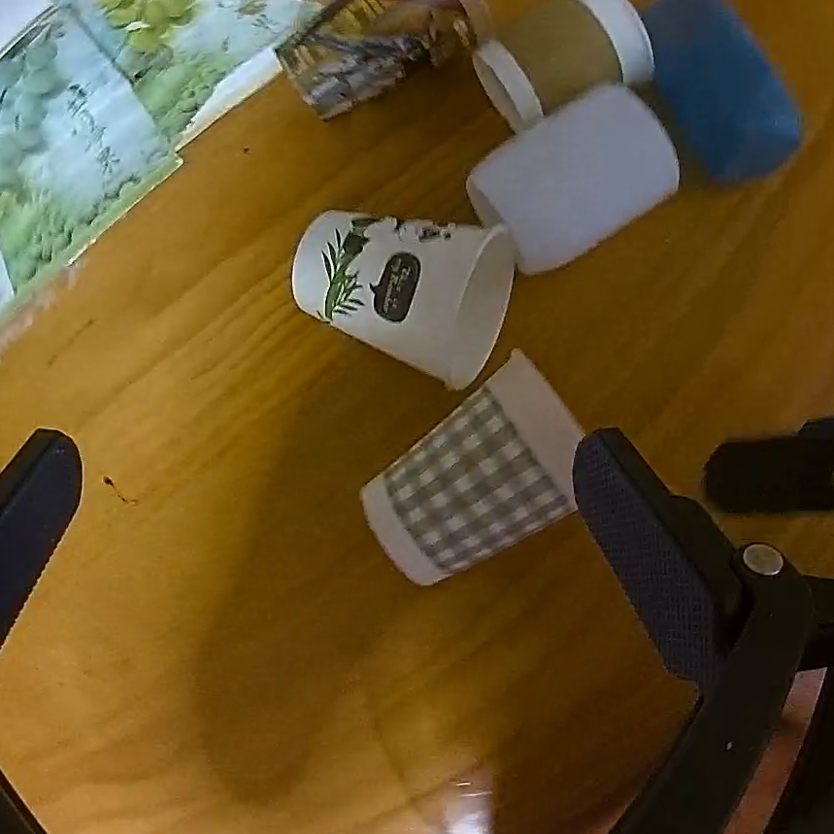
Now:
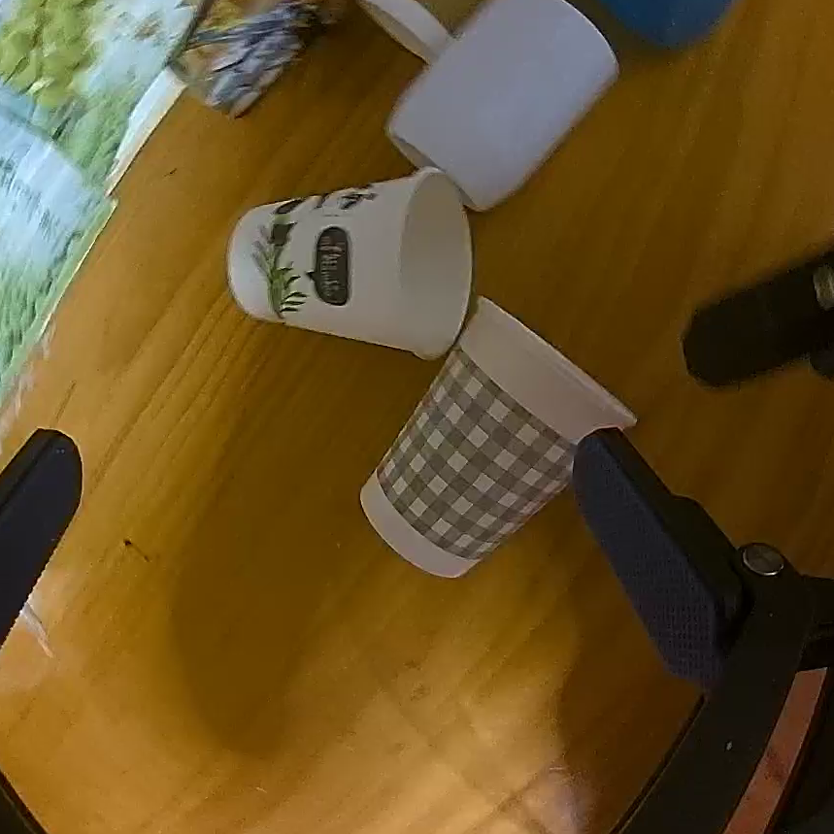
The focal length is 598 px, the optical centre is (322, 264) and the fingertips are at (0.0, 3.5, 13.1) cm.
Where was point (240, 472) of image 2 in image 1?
[242, 442]
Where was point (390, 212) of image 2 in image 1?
[461, 255]
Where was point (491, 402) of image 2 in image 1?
[507, 441]
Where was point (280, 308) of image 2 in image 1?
[332, 308]
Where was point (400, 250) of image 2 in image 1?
[464, 292]
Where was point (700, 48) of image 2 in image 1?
[749, 189]
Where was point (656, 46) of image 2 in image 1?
[713, 177]
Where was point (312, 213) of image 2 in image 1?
[389, 234]
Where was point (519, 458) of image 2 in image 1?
[516, 495]
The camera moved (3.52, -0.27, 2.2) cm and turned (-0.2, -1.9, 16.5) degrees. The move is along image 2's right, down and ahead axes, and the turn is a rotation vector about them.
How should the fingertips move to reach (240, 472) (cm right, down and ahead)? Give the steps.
In image 1: (242, 442)
Lens distortion: small
Without the rotation = (242, 442) rotated by (0.2, 1.9, -16.5) degrees = (315, 452)
Shift in x = 315 - 240 = 75 px
Pixels from centre = 315 - 322 = -7 px
Depth = (focal length * move right - pixels from centre * move ahead) / shift = (598 * 3.52 - (-7) * 2.2) / 75 = (2104.96 - (-15.4)) / 75 = 2120.36 / 75 = 28.3 cm
Right of the camera: about -4.1 cm
Down from the camera: about 10.3 cm
Offset = (right, down, depth) - fingertips = (-4.1, 10.3, 28.3) - (0.0, 3.5, 13.1) = (-4.1, 6.8, 15.2) cm
Would closing now pinch that exact spot? no
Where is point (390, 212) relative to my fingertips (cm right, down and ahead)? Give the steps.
In image 1: (461, 255)
Lens distortion: small
Without the rotation = (461, 255) rotated by (0.2, 1.9, -16.5) degrees = (473, 211)
Shift in x = 473 - 390 = 83 px
Pixels from centre = 473 - 322 = 151 px
Depth = (focal length * move right - pixels from centre * move ahead) / shift = (598 * 3.52 - 151 * 2.2) / 83 = (2104.96 - 332.2) / 83 = 1772.76 / 83 = 21.4 cm
Right of the camera = (x - centre x) * depth / focal length = (390 - 322) * 21.4 / 598 = 2.4 cm
Down from the camera = (y - centre y) * depth / focal length = (212 - 264) * 21.4 / 598 = -1.9 cm
Offset = (right, down, depth) - fingertips = (2.4, -1.9, 21.4) - (0.0, 3.5, 13.1) = (2.4, -5.4, 8.3) cm
Would closing now pinch that exact spot? no
